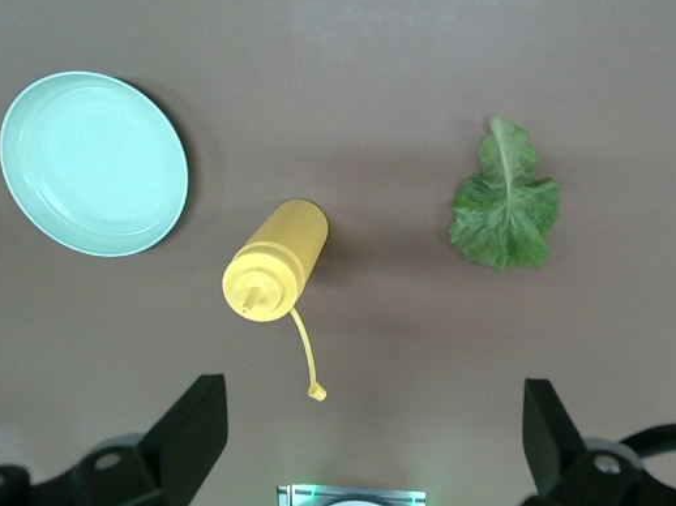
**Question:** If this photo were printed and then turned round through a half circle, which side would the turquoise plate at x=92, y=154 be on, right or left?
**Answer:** right

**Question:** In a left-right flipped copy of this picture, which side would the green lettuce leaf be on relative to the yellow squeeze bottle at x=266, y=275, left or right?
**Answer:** left

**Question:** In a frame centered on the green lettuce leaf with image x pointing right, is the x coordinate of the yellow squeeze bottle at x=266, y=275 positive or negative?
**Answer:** negative

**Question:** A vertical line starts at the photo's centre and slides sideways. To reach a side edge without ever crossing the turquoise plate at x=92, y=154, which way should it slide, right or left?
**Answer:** right

